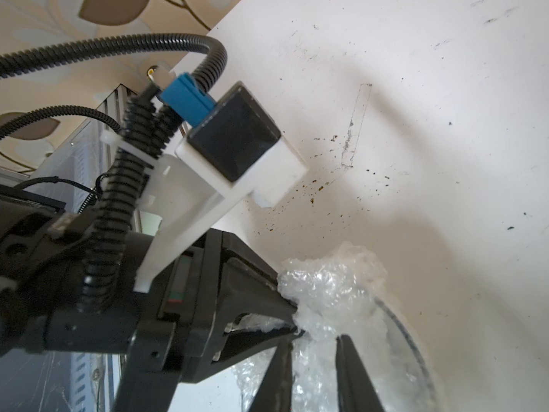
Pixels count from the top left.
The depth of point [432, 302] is 16.2cm.
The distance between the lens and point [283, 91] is 29.5cm.
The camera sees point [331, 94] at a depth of 25.8cm.
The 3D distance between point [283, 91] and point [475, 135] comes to 19.6cm.
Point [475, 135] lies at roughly 17.7cm from the camera.
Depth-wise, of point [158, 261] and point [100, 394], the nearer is point [158, 261].
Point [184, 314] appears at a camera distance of 11.5cm.
